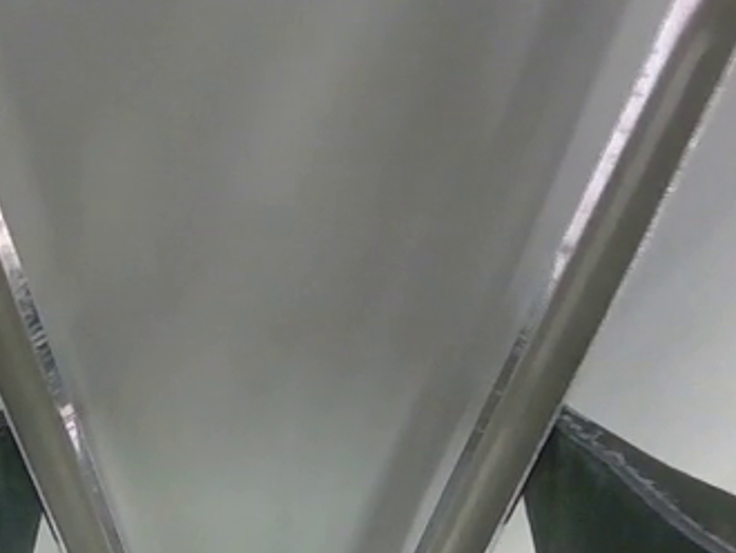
Guess how far the spot at (485,362) is from the lens. Answer in centimetres.
Answer: Roughly 14.7cm.
So how far is the spot at (282,179) from the spot at (262,241)? Answer in centimetres.
Answer: Roughly 1.0cm in a straight line.
Estimate the camera's range to the spot at (282,179). Answer in centimetres.
Answer: It's 13.1cm away.
Camera distance of the spot at (491,128)? Answer in centimetres.
Answer: 13.2cm or so.
